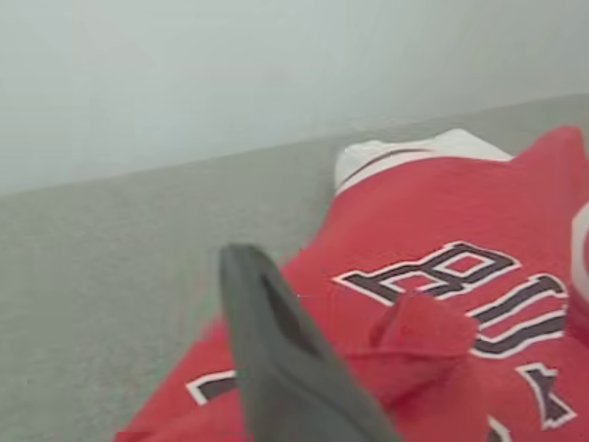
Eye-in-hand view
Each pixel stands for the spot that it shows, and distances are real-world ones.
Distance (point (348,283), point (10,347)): 137mm
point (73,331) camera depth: 273mm
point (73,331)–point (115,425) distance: 55mm
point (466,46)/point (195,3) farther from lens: point (466,46)
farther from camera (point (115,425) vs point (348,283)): point (348,283)
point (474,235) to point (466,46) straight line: 512mm
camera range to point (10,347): 258mm
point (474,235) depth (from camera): 321mm
